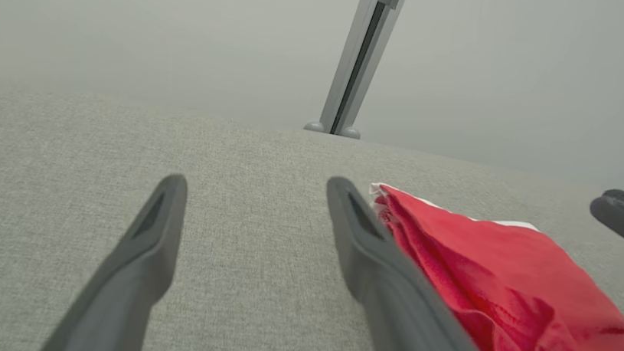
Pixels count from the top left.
- Say the depth of the point at (x=158, y=140).
a) 20.0 centimeters
b) 31.4 centimeters
- b)
- From this vantage point, how far off is the point at (x=612, y=349)?
a) 2.3 centimeters
b) 4.7 centimeters
c) 9.7 centimeters
d) 20.1 centimeters
- d)
- Estimate the depth separation of the point at (x=61, y=70) relative to the point at (x=381, y=306).
a) 25.3 centimeters
b) 222.6 centimeters
c) 107.9 centimeters
d) 52.3 centimeters
- d)
- Quick check: how far is the point at (x=612, y=349) from the point at (x=381, y=306)?
a) 93.5 centimeters
b) 19.9 centimeters
c) 202.7 centimeters
d) 43.1 centimeters
- b)
- Tell me the distance from the camera to the point at (x=442, y=141).
a) 79.5 centimeters
b) 51.5 centimeters
- a)
- Give the depth of the point at (x=443, y=27) relative to the camera.
a) 118.0 centimeters
b) 65.7 centimeters
c) 212.2 centimeters
- b)
- More than 40 centimeters between the camera and the point at (x=96, y=52)?
a) No
b) Yes
- b)
